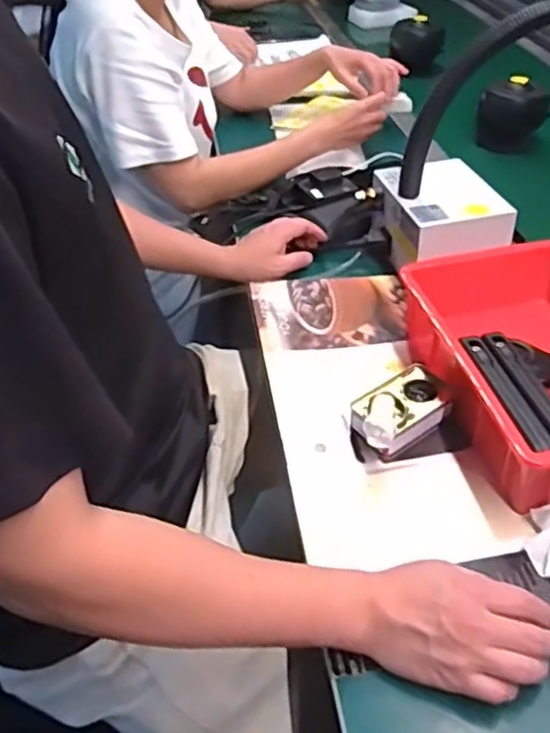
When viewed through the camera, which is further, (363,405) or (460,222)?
(460,222)

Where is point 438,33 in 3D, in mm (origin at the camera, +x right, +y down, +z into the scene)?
(343, -699, 1357)

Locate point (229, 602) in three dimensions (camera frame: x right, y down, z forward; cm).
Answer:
(-2.7, 14.5, 45.2)

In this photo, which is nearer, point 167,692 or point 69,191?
point 69,191

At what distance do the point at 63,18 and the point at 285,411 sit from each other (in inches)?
27.24

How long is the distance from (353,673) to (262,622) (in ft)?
0.339

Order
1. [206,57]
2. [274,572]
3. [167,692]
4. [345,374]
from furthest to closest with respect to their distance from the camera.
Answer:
[206,57], [345,374], [167,692], [274,572]

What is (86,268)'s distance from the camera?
445 mm

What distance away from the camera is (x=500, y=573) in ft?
1.899

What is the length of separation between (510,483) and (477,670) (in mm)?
171

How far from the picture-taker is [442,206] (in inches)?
32.09

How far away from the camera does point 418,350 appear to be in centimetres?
76.7

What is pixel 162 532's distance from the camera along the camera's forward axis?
43.7cm

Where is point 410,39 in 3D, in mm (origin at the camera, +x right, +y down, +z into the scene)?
(291, -703, 1393)

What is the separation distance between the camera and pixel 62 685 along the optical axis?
0.602m

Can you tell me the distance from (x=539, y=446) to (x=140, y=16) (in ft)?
2.418

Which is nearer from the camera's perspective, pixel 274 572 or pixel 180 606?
pixel 180 606

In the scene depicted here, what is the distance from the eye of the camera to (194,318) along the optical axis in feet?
3.830

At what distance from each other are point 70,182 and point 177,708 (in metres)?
0.412

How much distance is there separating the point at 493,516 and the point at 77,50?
2.620 ft

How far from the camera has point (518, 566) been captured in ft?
1.899

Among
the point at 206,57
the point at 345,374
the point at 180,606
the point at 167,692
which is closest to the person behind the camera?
the point at 180,606

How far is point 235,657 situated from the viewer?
0.579 m
